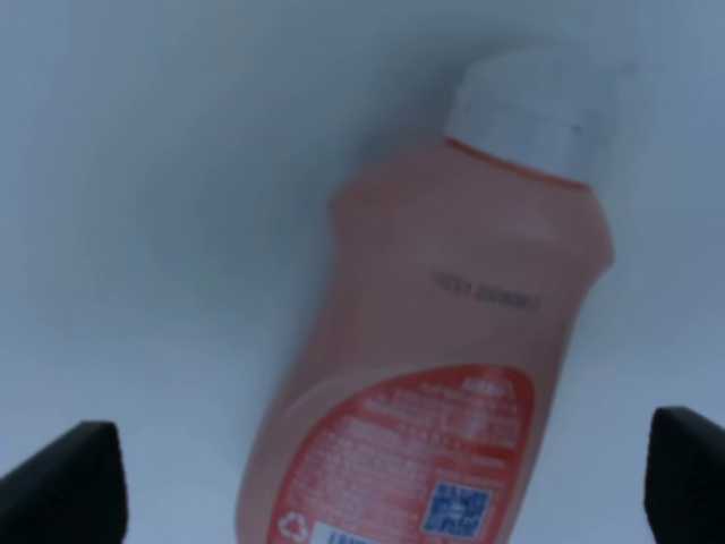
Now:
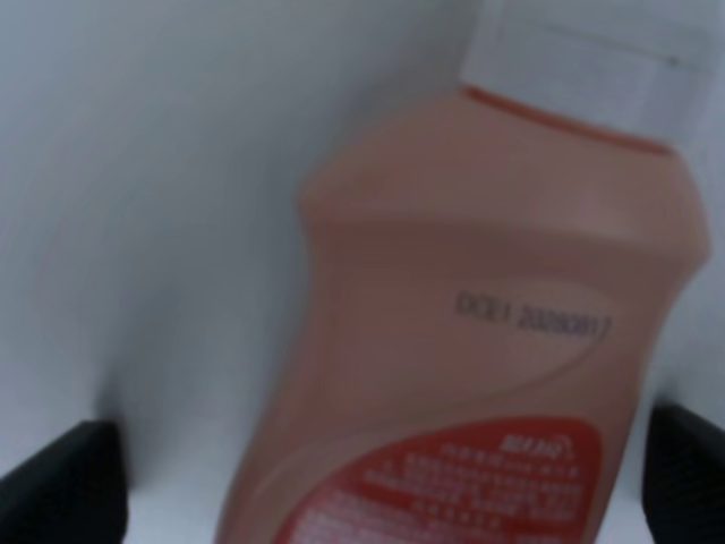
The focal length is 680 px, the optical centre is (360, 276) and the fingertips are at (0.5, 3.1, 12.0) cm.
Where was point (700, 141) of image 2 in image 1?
[607, 182]
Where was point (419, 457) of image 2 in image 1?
[404, 391]
